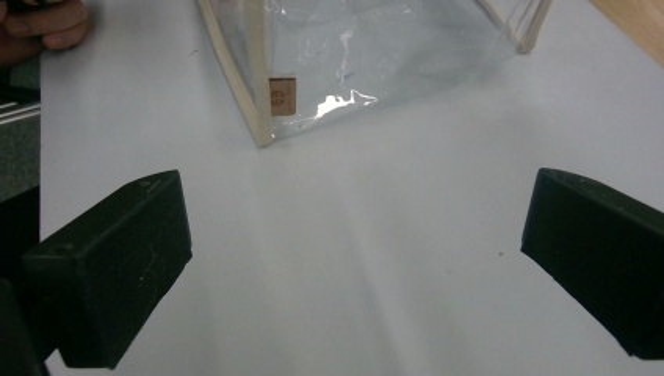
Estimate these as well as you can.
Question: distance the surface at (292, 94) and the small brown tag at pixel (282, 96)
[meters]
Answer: 0.006

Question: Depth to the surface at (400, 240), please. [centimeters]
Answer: 22.4

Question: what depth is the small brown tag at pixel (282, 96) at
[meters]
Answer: 0.224

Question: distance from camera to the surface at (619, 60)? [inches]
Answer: 11.3

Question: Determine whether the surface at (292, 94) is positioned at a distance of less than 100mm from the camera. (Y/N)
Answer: N

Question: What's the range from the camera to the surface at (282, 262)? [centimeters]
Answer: 21.9

